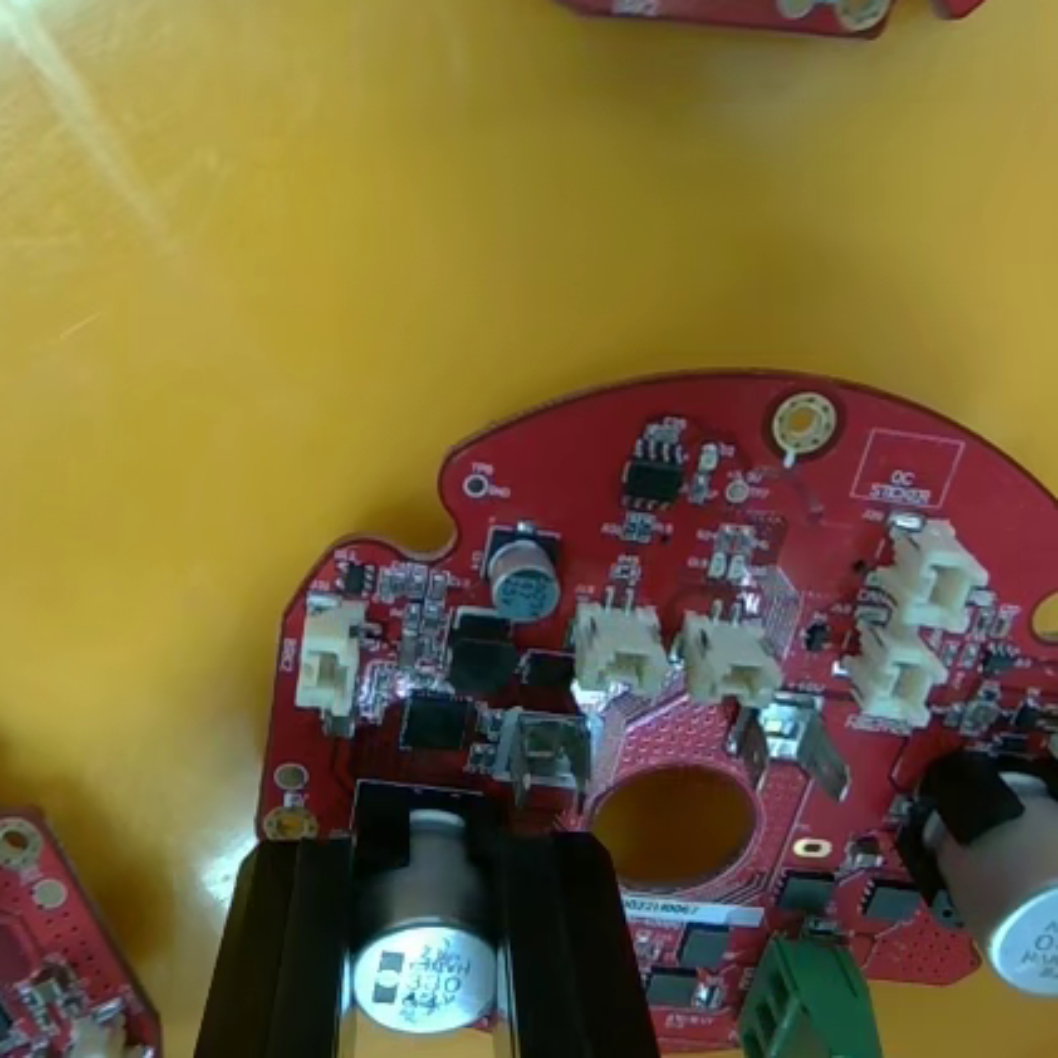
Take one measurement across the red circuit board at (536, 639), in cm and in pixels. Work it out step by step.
Real size ≈ 6.8 cm
Opposite edges: (321, 566), (920, 770)
Size in the image = sqrt((920 - 321)^2 + (770 - 566)^2) = 633 px
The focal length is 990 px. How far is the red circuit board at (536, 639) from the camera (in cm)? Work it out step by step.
Distance = focal length * real size / size in the image = 990 * 6.8 / 633 = 10.6 cm
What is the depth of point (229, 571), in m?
0.10
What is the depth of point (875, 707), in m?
0.10
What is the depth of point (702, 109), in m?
0.10
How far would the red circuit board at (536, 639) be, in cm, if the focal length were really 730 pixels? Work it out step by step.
Distance = focal length * real size / size in the image = 730 * 6.8 / 633 = 7.8 cm
